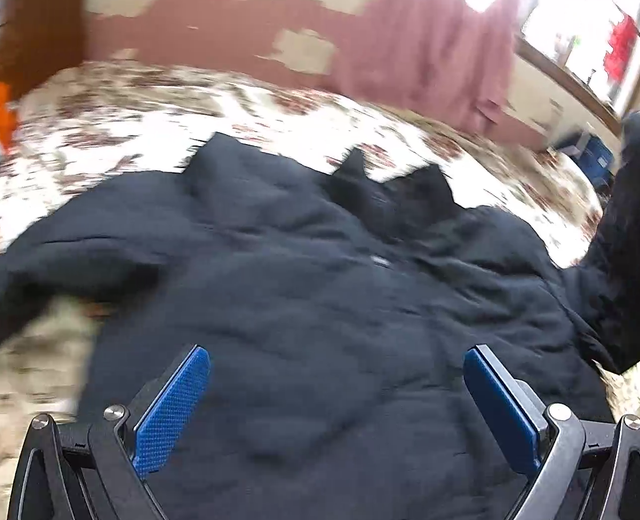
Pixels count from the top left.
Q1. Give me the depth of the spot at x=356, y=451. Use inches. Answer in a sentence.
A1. In camera coordinates, the spot at x=356, y=451 has a depth of 7 inches.

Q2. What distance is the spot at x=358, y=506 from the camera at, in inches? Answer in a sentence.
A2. From where the picture was taken, the spot at x=358, y=506 is about 6 inches away.

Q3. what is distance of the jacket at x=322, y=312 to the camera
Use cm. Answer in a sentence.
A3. The distance from the camera to the jacket at x=322, y=312 is 27 centimetres.

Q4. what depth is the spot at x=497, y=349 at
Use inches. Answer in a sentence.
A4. From the lens, the spot at x=497, y=349 is about 11 inches away.

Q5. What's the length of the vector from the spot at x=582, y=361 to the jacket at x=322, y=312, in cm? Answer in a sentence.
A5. The jacket at x=322, y=312 lies at a distance from the spot at x=582, y=361 of about 30 centimetres.

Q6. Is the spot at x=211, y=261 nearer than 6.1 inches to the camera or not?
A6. No

